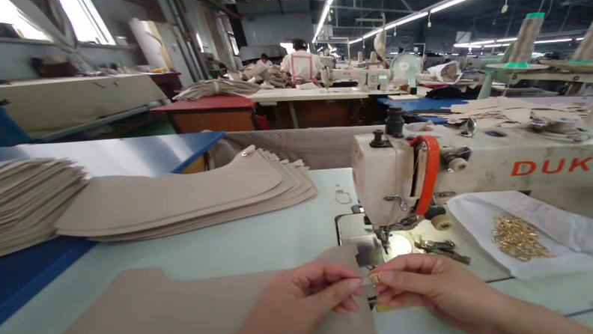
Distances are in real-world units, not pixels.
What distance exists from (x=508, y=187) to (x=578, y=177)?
80 millimetres

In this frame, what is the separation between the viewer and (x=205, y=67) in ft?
22.537

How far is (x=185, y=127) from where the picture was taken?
191.7 cm

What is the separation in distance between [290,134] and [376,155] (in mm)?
890

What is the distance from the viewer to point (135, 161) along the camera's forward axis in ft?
14.674

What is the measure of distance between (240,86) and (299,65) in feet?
3.024

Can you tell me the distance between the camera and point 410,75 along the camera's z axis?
2247 millimetres

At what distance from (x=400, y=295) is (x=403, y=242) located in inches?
4.50

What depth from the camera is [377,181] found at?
21.2cm

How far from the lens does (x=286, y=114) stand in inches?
88.17

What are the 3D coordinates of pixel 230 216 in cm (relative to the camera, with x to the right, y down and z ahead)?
(-10.1, 10.9, 45.6)

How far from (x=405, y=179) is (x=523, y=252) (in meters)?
0.256

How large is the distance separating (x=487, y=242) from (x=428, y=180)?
0.248 metres

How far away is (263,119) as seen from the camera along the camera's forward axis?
184.4cm

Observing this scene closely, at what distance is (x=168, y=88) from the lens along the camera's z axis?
4352 mm

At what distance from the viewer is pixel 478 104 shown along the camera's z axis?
1022mm

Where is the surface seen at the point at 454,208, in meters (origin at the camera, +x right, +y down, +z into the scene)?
(0.276, 0.100, 0.370)

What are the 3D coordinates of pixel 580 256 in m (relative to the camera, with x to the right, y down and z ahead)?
(0.368, 0.162, 0.227)
